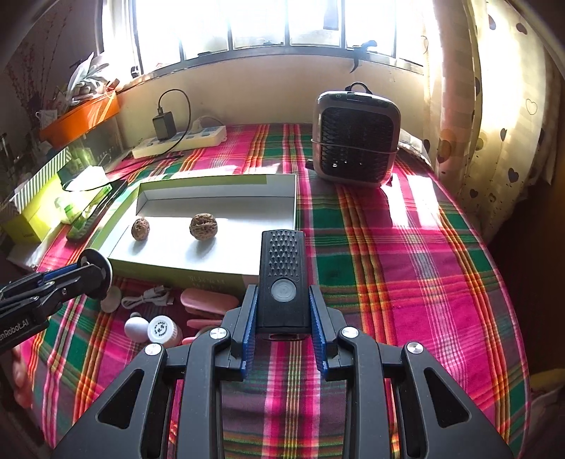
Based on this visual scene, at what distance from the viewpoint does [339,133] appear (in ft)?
0.811

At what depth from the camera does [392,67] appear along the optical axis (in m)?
0.372

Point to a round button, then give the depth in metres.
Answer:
(284, 291), 0.109 metres

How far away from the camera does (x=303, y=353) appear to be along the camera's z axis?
5.95 inches

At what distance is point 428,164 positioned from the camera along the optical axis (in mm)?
345

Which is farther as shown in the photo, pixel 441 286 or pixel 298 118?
pixel 298 118

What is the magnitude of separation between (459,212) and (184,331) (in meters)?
0.403

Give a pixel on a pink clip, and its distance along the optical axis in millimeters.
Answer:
(208, 300), 162 millimeters

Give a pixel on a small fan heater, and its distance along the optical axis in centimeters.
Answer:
(355, 137), 24.3 centimeters

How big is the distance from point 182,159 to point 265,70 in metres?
0.298

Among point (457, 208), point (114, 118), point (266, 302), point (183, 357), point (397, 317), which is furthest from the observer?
point (114, 118)

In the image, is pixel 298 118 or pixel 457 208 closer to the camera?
pixel 457 208

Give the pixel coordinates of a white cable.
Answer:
(148, 300)

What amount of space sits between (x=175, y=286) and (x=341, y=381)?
0.552 feet

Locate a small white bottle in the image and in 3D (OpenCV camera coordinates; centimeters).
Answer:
[161,330], at (-9.7, 7.6, 14.5)

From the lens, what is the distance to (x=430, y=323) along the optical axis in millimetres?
154

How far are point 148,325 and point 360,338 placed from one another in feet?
0.554

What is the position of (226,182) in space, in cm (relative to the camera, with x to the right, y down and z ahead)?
(-7.1, -7.2, 27.1)

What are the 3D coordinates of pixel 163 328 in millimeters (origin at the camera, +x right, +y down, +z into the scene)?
(-96, 75, 148)

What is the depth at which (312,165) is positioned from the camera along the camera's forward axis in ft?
1.108

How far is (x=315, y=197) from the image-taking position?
0.283 m

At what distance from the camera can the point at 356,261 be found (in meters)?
0.209
